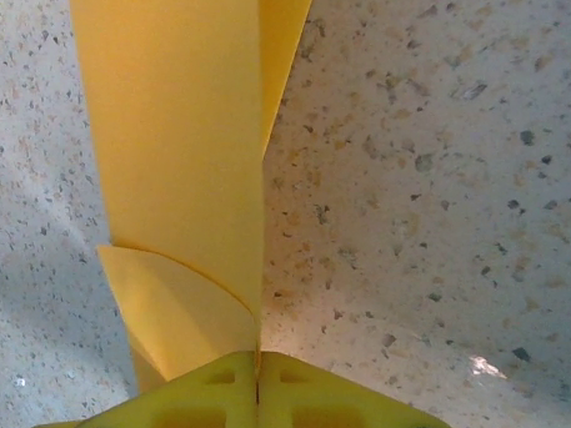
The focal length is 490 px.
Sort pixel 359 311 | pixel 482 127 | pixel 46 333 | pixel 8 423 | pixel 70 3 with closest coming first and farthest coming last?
pixel 482 127, pixel 359 311, pixel 70 3, pixel 46 333, pixel 8 423

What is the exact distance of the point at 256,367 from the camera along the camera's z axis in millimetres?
84

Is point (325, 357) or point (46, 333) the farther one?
point (46, 333)

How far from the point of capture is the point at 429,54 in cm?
8.8

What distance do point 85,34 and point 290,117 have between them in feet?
0.232

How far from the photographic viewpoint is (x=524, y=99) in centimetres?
8.2

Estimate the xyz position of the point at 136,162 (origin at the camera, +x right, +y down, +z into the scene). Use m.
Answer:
(-0.042, -0.015, 0.136)

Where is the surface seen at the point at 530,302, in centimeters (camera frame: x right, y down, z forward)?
(4.4, 1.6, 9.1)

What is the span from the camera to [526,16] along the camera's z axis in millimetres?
78

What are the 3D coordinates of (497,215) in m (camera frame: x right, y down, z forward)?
(0.038, 0.000, 0.090)

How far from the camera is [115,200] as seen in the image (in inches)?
5.80

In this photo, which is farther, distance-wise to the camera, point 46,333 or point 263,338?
point 46,333

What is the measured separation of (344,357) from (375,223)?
0.116 feet

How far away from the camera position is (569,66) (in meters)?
0.077

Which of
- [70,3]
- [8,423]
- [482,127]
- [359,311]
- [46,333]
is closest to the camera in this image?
[482,127]

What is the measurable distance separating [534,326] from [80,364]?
166 millimetres

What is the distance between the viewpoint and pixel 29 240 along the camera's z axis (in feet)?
0.618

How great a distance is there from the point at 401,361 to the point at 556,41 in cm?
6.9

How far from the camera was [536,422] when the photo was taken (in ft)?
0.317

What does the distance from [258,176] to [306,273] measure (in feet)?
0.084

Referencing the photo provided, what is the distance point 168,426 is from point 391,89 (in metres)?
0.070

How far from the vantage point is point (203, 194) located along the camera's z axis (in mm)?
125

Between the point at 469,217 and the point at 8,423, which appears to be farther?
the point at 8,423
